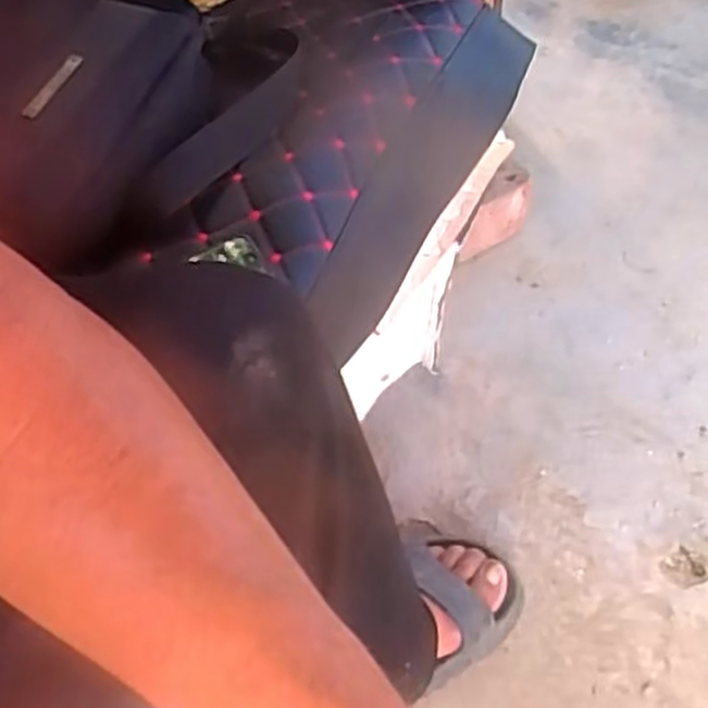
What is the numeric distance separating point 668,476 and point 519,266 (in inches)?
11.89

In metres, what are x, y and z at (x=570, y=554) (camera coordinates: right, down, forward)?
(0.207, 0.190, 0.852)

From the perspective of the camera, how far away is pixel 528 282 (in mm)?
1044

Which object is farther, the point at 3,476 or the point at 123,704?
the point at 123,704

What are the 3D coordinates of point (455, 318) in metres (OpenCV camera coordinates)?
(0.117, -0.044, 1.005)

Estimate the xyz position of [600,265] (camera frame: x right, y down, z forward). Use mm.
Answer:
(301, -109, 1052)

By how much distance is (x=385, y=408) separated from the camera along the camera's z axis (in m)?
0.936

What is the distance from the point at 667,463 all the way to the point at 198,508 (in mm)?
737

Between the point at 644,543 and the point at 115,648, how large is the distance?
69.4 cm

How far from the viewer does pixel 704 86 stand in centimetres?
125.0

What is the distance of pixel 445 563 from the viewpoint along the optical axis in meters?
0.799

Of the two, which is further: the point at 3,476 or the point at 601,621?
the point at 601,621

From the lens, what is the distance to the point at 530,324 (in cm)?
100.8

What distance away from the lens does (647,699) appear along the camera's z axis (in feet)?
2.575

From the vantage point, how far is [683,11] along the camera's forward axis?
1.341 metres

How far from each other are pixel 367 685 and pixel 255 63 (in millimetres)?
647

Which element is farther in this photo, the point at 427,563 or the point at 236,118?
the point at 427,563

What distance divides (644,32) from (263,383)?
3.936ft

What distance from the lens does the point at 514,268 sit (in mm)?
1055

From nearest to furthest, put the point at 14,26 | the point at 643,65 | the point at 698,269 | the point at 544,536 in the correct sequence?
the point at 14,26, the point at 544,536, the point at 698,269, the point at 643,65

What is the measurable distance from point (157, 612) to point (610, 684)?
0.639 m

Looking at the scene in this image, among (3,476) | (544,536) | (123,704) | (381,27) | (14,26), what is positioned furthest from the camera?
(544,536)

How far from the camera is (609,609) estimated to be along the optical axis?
826mm
